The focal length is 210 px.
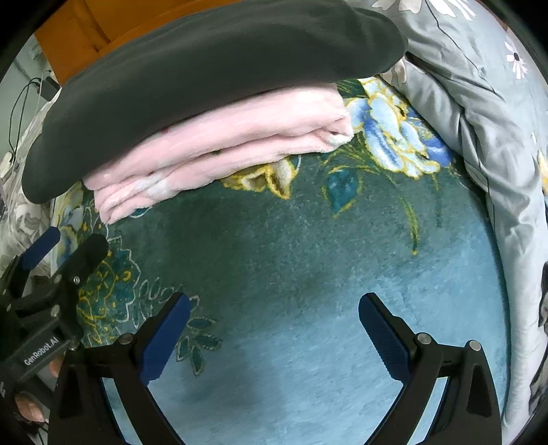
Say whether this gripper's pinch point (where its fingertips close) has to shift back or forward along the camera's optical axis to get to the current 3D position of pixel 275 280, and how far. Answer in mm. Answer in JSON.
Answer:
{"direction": "forward", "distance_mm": 37}

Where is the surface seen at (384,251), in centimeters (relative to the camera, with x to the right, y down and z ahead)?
(9.8, 1.4, 16.5)

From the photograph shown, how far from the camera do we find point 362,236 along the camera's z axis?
0.171 meters

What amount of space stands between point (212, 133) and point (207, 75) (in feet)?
0.156

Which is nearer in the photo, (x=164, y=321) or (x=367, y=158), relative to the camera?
(x=164, y=321)

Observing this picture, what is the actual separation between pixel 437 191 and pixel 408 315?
0.458ft

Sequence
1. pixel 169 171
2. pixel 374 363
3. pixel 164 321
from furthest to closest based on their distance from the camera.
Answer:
pixel 169 171, pixel 374 363, pixel 164 321

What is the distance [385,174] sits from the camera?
7.41 inches

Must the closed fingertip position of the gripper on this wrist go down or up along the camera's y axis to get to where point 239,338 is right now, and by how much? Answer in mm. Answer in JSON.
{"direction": "down", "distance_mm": 46}

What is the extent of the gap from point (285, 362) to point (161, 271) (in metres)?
0.135

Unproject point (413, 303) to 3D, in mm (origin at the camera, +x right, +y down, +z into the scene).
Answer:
(125, 60, 147)

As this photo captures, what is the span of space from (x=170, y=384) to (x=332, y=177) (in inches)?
9.90

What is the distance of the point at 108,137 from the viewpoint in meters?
0.115

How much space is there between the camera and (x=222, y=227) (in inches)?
7.24

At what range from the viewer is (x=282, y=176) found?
7.69 inches

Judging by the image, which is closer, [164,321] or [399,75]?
[164,321]

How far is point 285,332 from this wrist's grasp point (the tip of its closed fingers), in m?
0.047

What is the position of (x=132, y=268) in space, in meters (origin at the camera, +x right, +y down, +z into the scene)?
(-0.141, 0.033, 0.178)

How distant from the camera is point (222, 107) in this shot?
14.1 cm

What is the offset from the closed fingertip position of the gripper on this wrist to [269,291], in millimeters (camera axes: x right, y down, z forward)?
(-3, 8, 35)

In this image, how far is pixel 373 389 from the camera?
0.128 metres

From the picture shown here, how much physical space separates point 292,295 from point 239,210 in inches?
3.43

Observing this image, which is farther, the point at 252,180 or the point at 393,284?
the point at 252,180

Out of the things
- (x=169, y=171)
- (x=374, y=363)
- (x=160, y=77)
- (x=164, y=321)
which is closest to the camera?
(x=164, y=321)

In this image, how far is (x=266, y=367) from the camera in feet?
0.474

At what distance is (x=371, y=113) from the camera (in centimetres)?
21.1

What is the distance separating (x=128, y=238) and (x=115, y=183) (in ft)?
0.201
